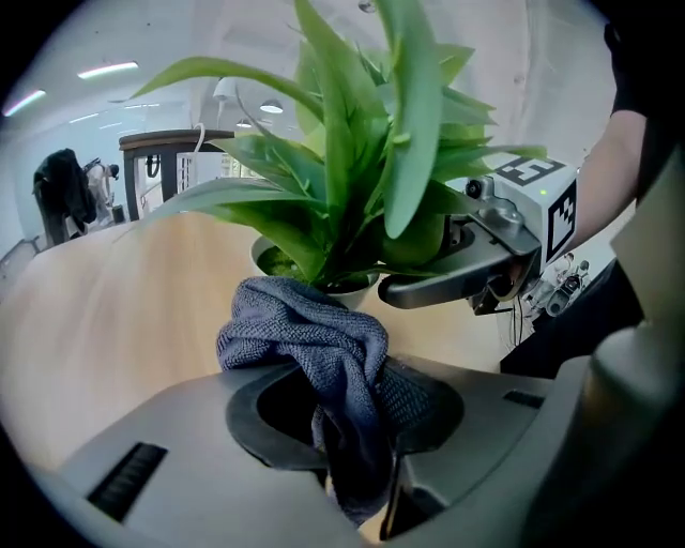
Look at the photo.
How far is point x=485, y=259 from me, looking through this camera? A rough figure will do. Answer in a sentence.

The depth is 3in.

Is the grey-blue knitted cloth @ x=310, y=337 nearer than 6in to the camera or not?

yes

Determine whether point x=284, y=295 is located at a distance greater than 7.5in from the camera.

no

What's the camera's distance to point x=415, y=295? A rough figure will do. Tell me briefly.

Somewhere near 4in.

